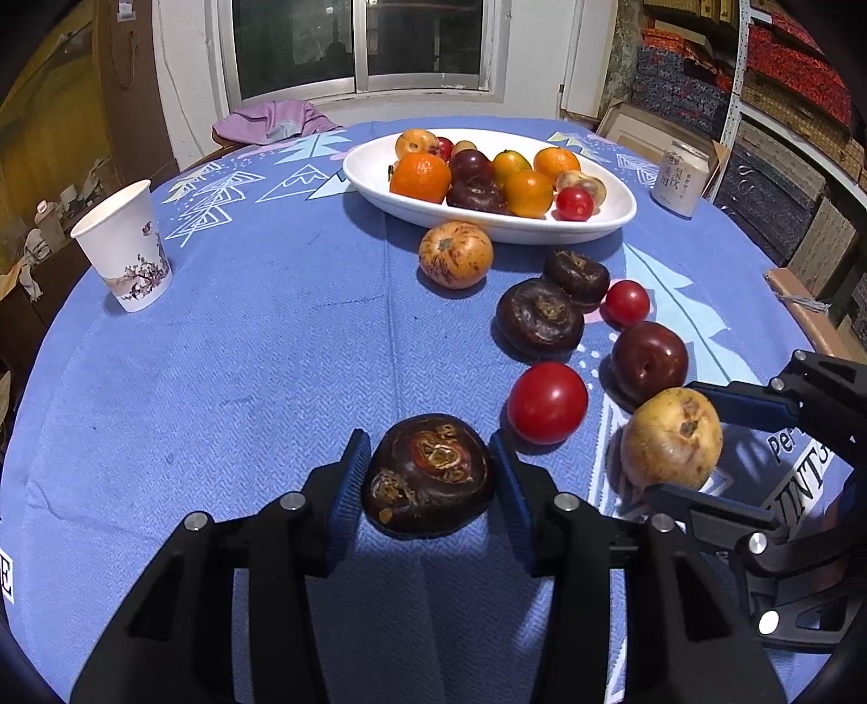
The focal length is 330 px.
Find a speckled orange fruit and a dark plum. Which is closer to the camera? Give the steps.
Speckled orange fruit: at (455, 253), depth ≈ 16.4 cm
Dark plum: at (649, 360), depth ≈ 12.3 cm
Comparison: 12.3 < 16.4
Answer: dark plum
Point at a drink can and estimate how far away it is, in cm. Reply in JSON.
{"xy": [680, 179], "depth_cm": 27.1}
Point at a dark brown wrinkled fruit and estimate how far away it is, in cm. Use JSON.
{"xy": [428, 477], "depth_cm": 9.8}
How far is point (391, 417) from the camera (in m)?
0.136
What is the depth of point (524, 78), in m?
1.013
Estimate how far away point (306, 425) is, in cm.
13.2
